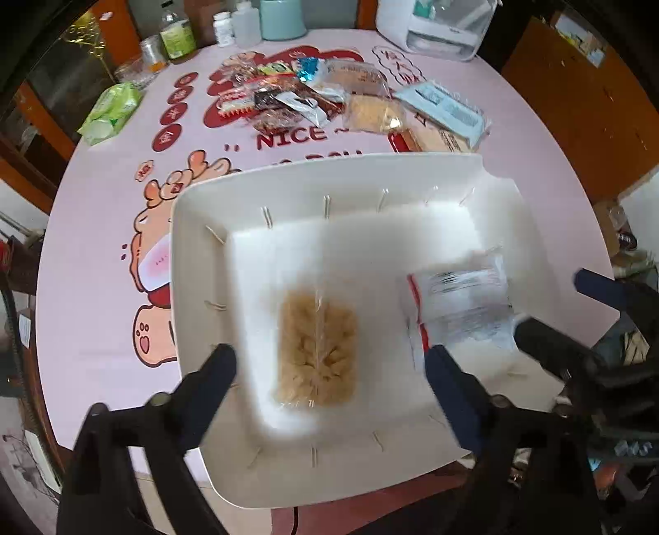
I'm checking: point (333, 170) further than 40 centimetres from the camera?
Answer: nope
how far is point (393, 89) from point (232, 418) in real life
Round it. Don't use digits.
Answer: fifty-one centimetres
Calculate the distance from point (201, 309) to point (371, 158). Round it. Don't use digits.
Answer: eighteen centimetres
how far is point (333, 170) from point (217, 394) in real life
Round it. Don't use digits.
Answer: eighteen centimetres
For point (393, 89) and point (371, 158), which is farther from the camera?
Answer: point (393, 89)
